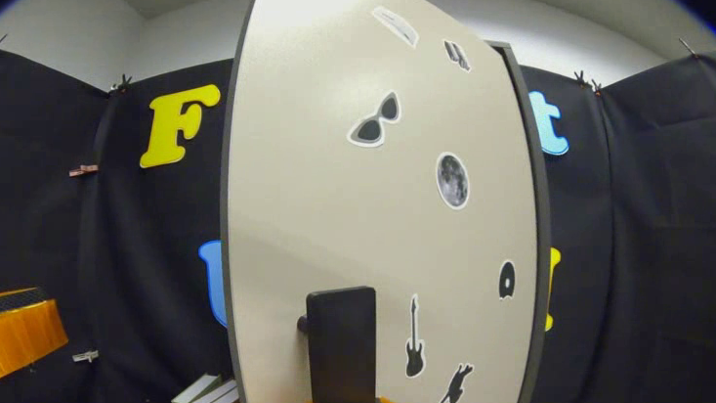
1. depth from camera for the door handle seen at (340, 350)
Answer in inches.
4.2 inches
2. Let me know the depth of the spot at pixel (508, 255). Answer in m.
0.280 meters
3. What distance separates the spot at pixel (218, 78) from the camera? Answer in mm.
855 millimeters
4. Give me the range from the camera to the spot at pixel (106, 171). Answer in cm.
78.9 centimeters
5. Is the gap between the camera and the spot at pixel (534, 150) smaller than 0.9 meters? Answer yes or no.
yes
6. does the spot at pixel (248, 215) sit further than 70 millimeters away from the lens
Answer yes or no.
yes
